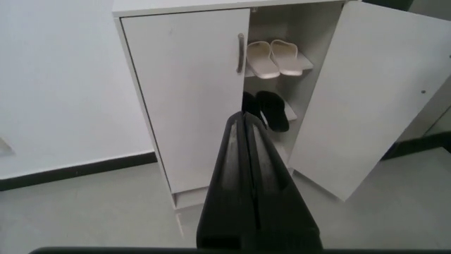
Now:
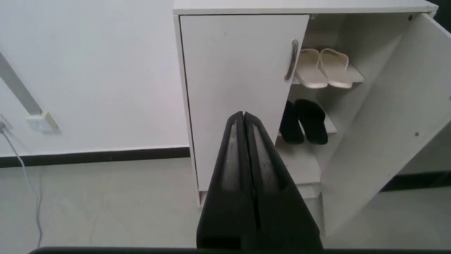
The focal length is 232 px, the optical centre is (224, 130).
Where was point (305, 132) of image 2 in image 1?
[267, 121]
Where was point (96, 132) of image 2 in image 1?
[56, 147]
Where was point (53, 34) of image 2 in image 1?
out of view
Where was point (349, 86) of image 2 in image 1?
[300, 73]
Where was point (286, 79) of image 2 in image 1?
[238, 72]
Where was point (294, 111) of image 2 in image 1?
[255, 103]
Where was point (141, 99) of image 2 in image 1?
[100, 108]
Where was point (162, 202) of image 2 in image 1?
[137, 210]
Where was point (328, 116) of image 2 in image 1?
[287, 104]
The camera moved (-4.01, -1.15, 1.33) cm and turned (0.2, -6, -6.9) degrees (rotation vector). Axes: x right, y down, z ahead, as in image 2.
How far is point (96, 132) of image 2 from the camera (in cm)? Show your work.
In image 1: (56, 147)
Lens distortion: small
With the camera's turn undone = (56, 147) rotated by (-0.2, 6, 6.9) degrees = (90, 129)
Shift in x = 90 - 96 = -6 px, too small to triangulate
Depth ~ 107.8 cm
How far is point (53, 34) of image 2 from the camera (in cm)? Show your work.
In image 1: out of view, so can't triangulate
Depth ~ 74.9 cm
